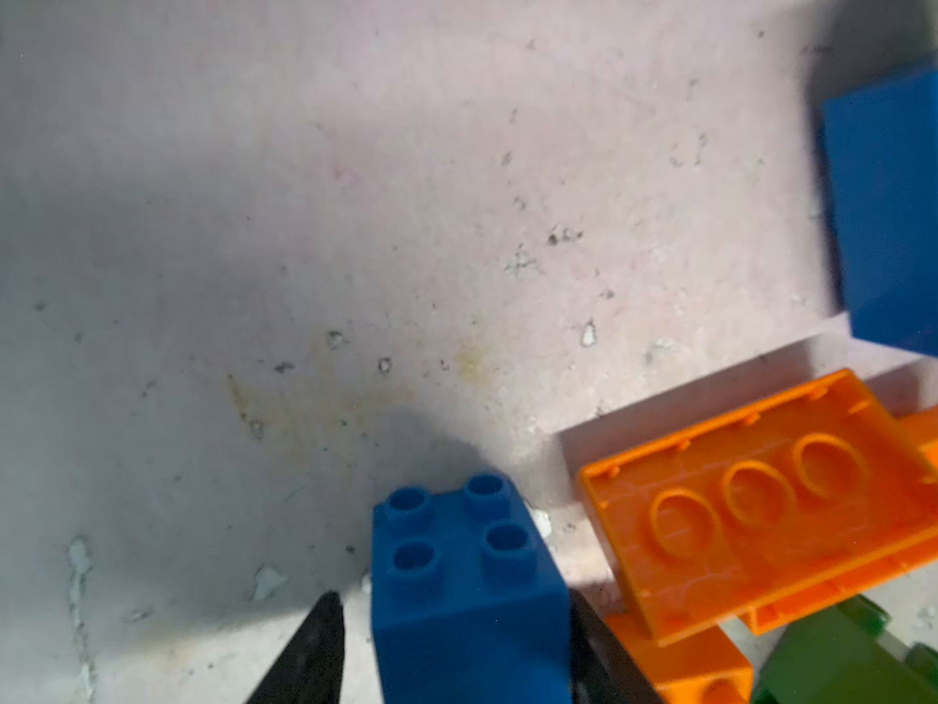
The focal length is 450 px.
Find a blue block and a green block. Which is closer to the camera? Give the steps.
Blue block: pixel (472, 608), depth ≈ 7.0 cm
Green block: pixel (836, 669), depth ≈ 11.6 cm
Depths: 7.0 < 11.6
Closer: blue block
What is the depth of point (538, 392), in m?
0.098
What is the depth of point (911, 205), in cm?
8.1
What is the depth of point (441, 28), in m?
0.078
